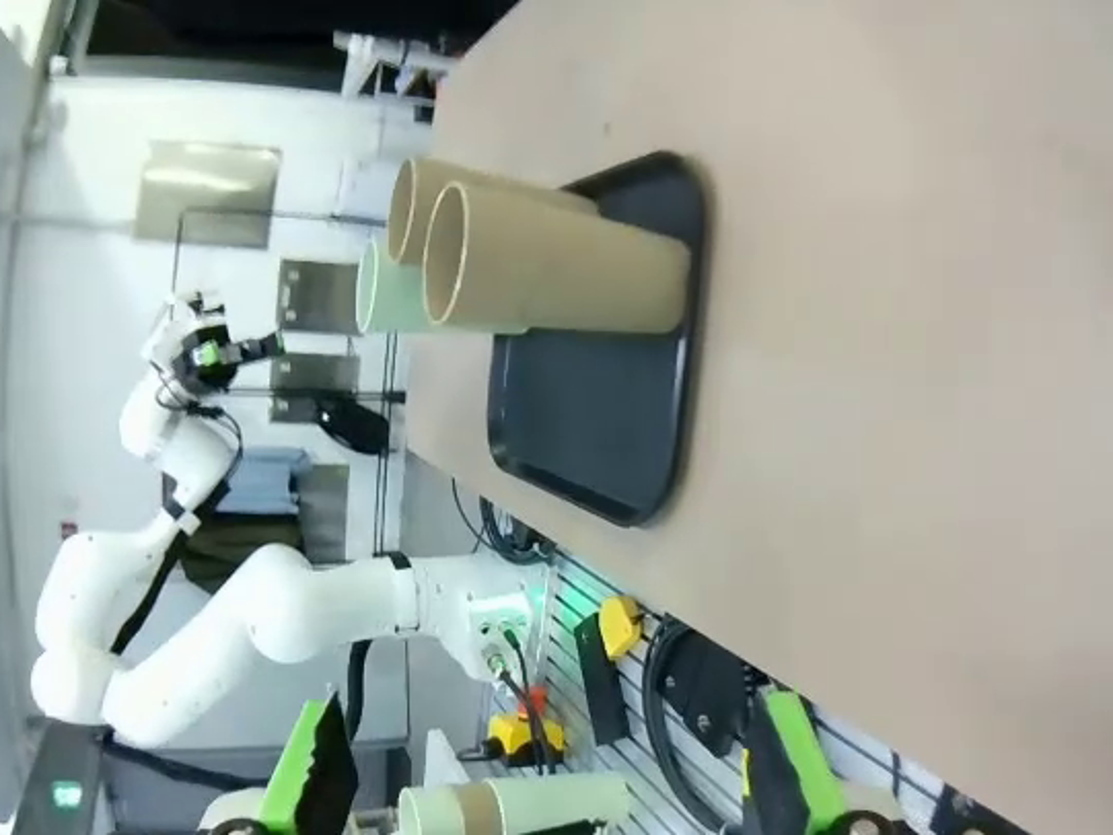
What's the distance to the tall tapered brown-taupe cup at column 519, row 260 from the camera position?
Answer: 0.401 m
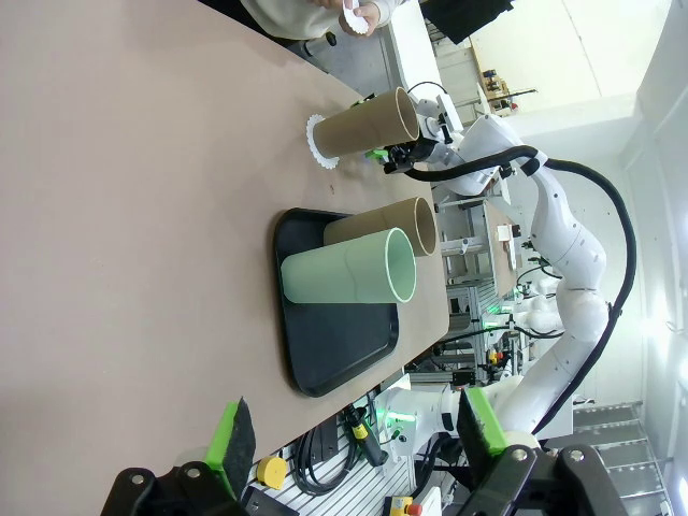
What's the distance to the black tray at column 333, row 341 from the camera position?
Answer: 0.584 m
